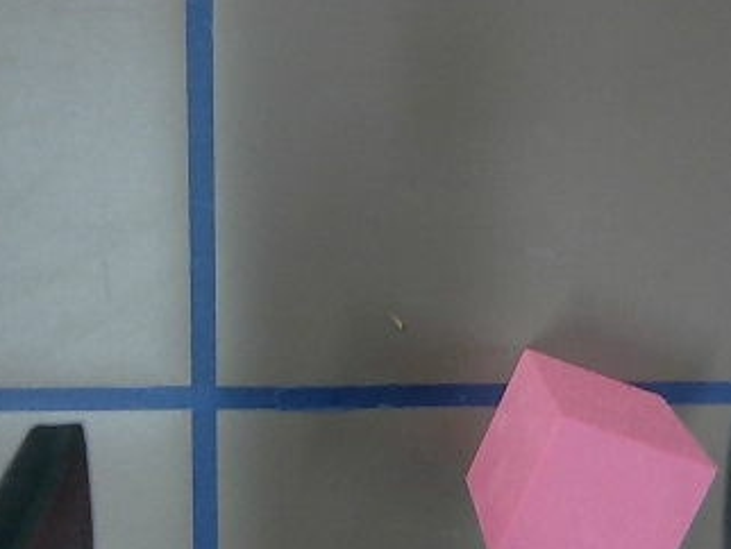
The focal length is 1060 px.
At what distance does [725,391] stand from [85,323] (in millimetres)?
254

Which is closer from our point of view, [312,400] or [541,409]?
[541,409]

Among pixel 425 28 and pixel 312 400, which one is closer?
pixel 425 28

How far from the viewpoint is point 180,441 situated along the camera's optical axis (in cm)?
42.8

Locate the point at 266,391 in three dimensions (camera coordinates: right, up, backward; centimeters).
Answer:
(-3.9, -4.6, -42.4)

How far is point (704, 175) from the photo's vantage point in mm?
407

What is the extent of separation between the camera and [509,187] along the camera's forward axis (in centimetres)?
40.4

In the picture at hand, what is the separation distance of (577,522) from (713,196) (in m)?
0.14

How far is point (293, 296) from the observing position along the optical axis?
1.354 ft

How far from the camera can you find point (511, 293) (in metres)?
0.42

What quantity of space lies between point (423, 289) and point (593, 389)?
7.4 cm

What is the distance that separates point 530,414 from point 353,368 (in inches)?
2.85

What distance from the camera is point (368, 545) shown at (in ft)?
1.46

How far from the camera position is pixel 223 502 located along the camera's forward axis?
0.44m

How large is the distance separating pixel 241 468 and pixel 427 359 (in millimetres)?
87

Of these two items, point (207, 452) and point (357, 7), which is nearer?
point (357, 7)

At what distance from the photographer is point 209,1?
0.38 m

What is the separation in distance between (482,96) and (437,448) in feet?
0.47

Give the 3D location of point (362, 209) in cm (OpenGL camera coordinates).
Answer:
(-0.1, 2.5, -40.4)

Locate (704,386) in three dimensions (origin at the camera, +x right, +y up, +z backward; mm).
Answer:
(135, -44, -432)

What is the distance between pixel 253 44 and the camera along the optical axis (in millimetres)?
383
